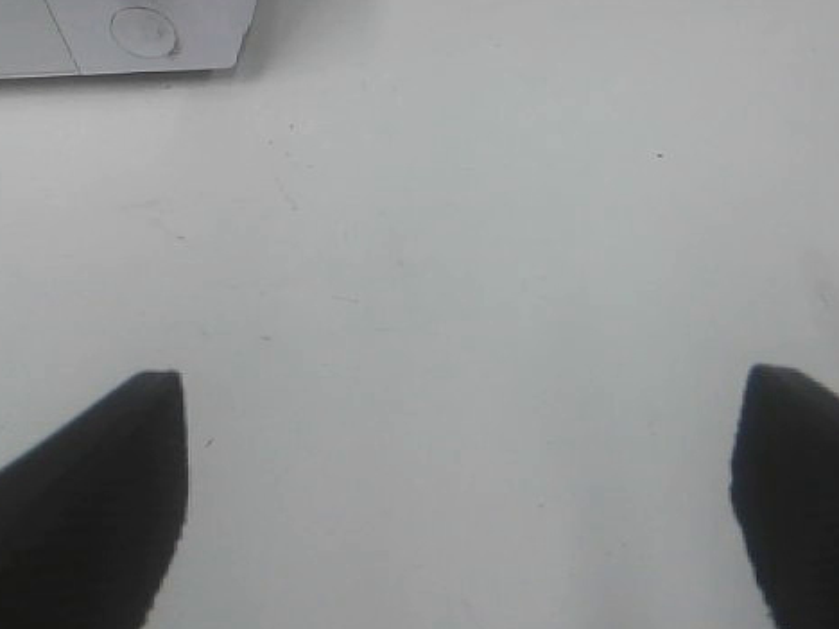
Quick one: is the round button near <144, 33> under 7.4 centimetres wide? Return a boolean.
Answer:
True
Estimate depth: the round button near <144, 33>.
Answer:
Estimated at 20 inches.
